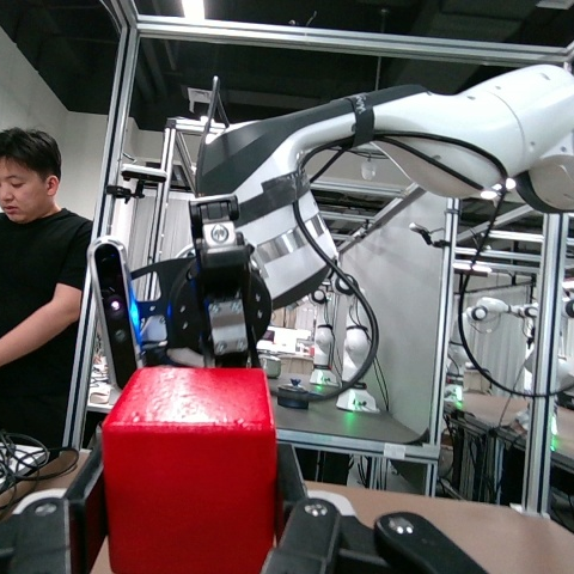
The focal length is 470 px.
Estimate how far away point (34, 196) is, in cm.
140.0
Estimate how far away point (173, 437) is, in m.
0.131
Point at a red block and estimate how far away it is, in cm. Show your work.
Position in the image: (188, 433)
Edge pixels: (104, 470), (275, 470)
Size in the image = 275 − 104 = 171 px
Actual size ≈ 4.9 cm
Depth = focal length × actual size ÷ size in the image = 470 × 4.9 ÷ 171 = 13.5 cm
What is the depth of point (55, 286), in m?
1.404
